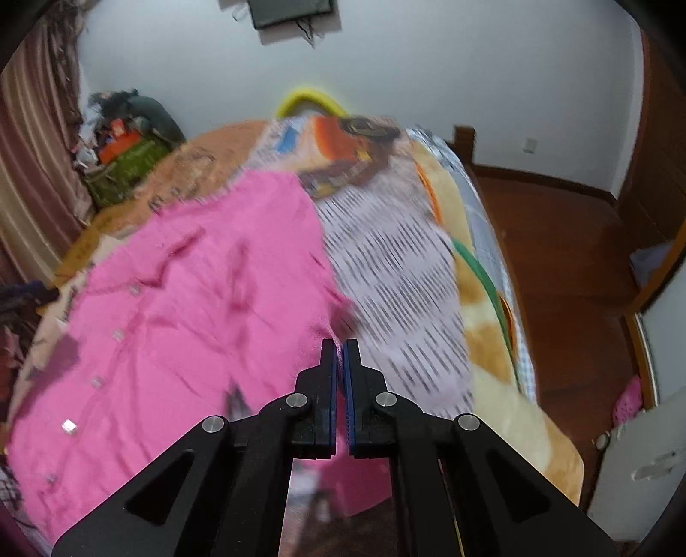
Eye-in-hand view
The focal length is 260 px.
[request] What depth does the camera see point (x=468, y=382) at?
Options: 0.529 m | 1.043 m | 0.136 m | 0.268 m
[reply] 0.136 m
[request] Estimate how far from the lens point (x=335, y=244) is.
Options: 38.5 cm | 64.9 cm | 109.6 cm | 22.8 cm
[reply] 22.8 cm
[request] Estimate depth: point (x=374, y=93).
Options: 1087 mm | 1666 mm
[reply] 1087 mm
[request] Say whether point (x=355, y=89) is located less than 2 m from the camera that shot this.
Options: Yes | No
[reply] Yes
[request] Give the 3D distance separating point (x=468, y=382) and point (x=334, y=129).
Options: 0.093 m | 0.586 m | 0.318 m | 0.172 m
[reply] 0.586 m
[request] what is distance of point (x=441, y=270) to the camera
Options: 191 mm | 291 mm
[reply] 191 mm
